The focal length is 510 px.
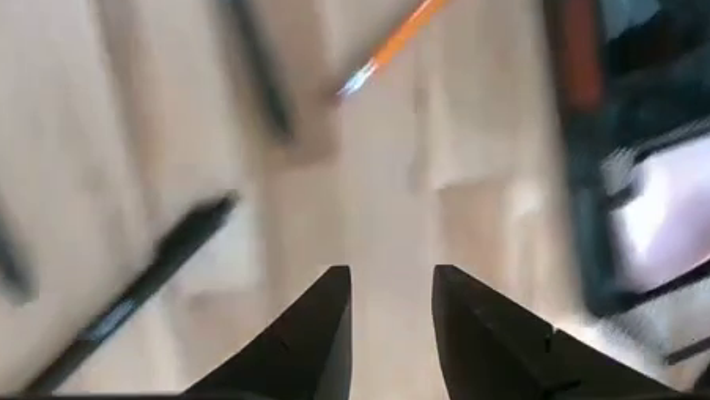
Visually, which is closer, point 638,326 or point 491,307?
point 491,307

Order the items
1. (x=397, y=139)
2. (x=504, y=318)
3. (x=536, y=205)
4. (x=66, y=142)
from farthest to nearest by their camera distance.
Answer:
1. (x=536, y=205)
2. (x=397, y=139)
3. (x=66, y=142)
4. (x=504, y=318)

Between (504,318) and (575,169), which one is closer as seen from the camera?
(504,318)

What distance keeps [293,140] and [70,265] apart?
10.4 cm

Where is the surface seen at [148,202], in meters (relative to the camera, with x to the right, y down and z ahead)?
(-0.084, 0.001, 0.208)

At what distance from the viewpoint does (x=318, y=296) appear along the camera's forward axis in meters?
0.088

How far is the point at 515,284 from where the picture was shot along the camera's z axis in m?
0.264

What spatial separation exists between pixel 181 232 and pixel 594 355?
17.9 centimetres

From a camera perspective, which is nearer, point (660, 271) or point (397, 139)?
point (397, 139)

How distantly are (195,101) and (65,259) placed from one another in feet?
0.273

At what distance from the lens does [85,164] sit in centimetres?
19.8

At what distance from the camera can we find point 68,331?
0.213 m

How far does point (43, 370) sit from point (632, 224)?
27.8cm

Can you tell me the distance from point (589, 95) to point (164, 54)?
6.84 inches

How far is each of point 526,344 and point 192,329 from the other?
0.188m

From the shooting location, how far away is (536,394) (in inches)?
2.40

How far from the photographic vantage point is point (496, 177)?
24.5 centimetres

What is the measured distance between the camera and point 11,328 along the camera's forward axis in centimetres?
20.7

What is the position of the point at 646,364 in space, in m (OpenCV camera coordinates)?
(0.173, 0.098, 0.304)

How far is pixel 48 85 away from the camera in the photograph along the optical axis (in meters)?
0.187

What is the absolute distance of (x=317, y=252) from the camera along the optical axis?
0.232 metres

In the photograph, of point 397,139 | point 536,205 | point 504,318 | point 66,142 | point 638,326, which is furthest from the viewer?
point 638,326

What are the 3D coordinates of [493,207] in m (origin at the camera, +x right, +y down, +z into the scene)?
(0.067, 0.003, 0.249)
